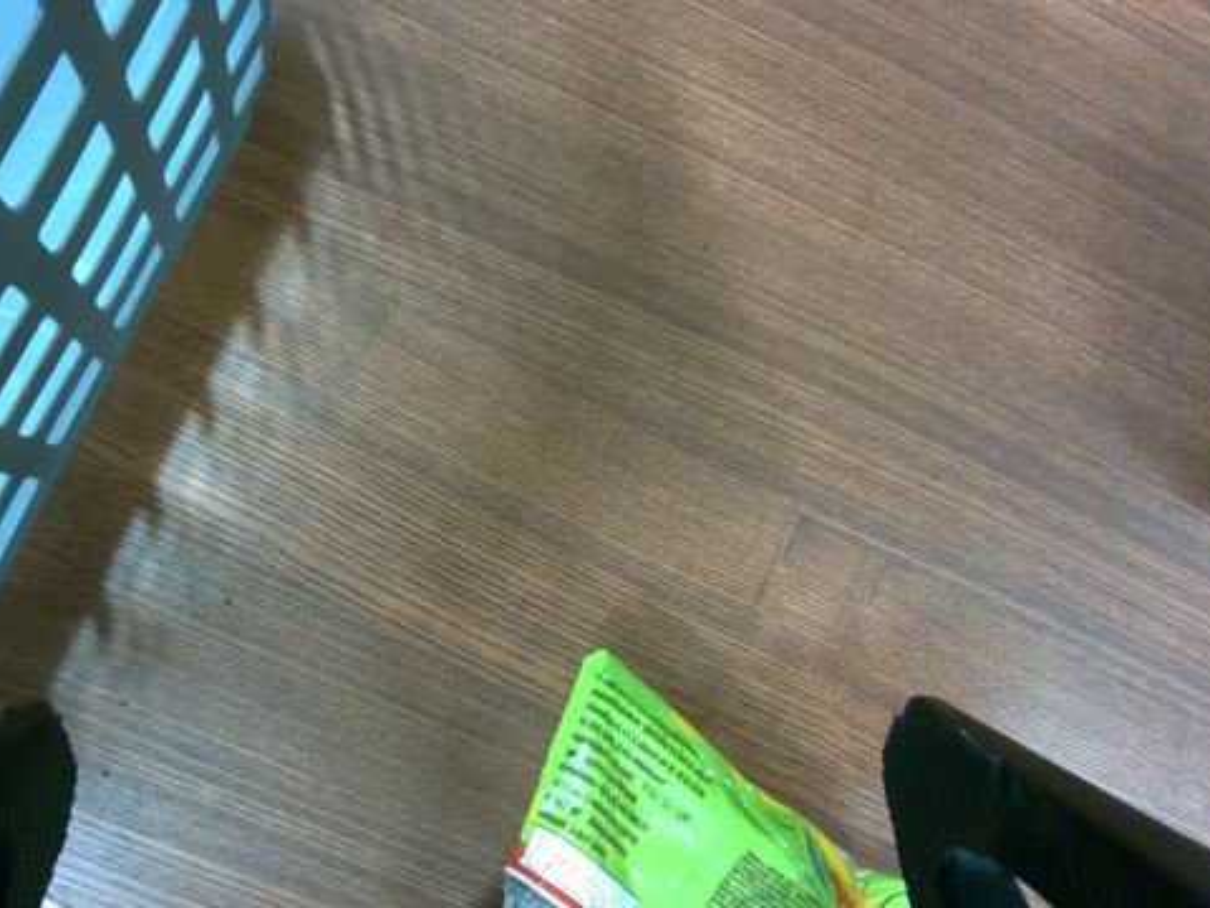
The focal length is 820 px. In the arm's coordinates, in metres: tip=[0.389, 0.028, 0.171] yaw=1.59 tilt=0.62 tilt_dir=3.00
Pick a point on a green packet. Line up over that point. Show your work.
Green packet: at (659, 833)
Spot straight below the gripper: (417, 642)
Error right in the image ≈ 0.075 m
Error up in the image ≈ -0.056 m
Image right, in the arm's axes = (cos(yaw), sin(yaw)) = (cos(1.59), sin(1.59)) = (-0.019, 1.000)
Image up, in the arm's axes = (-sin(yaw), cos(yaw)) = (-1.000, -0.019)
Move = error right × image right + error up × image up = 0.075 × (-0.019, 1.000) + (-0.056) × (-1.000, -0.019) = (0.055, 0.076) m
Goal = tip + move = (0.389, 0.028) + (0.055, 0.076) = (0.444, 0.104) m
Distance to move = √(0.055² + 0.076²) = 0.094 m
Lined up already (within 0.02 m)? 0.094 ≥ 0.02, so no
